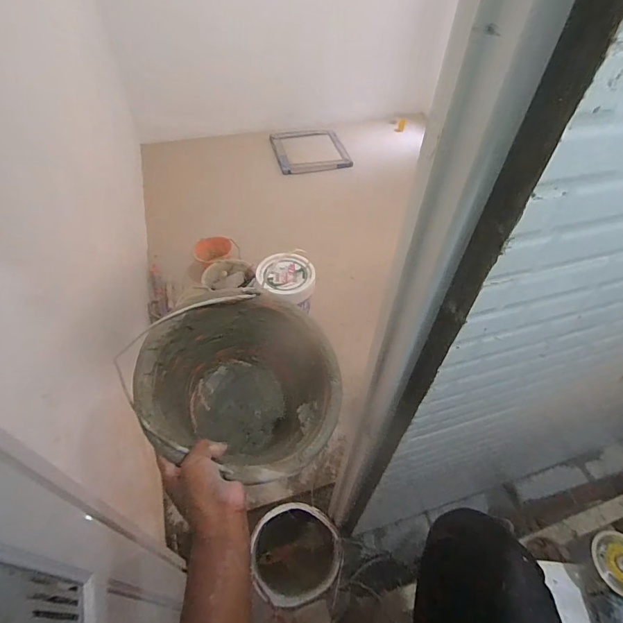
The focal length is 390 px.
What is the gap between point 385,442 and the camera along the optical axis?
2.779ft

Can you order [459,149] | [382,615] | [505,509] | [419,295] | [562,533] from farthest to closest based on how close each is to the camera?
1. [505,509]
2. [562,533]
3. [382,615]
4. [419,295]
5. [459,149]

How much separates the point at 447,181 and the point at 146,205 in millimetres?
2644

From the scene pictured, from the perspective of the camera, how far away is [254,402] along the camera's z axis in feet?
2.11

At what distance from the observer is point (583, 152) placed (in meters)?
0.35

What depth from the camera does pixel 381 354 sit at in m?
0.68

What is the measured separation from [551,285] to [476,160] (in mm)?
251

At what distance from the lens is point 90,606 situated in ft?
2.14

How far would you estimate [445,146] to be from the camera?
40.1 centimetres

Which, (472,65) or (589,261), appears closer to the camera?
(472,65)

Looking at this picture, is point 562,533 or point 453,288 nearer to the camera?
point 453,288

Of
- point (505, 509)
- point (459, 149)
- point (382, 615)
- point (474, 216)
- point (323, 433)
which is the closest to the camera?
point (459, 149)

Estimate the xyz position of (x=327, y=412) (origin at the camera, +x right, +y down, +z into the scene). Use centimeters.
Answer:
(2.1, 13.0, 50.4)

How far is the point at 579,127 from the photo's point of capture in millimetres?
330

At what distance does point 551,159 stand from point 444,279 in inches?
7.51

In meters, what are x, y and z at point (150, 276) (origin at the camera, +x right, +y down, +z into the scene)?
(-0.906, -0.198, 2.215)

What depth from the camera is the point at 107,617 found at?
680 millimetres

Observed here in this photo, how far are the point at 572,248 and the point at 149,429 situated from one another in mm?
543

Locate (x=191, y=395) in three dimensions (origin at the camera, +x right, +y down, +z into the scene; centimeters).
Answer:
(-19.1, 13.4, 62.4)

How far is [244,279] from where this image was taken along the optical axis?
2190mm

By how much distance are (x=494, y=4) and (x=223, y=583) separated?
553 millimetres

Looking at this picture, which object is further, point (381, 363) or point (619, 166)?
point (381, 363)

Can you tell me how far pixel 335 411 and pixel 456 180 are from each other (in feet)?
1.00
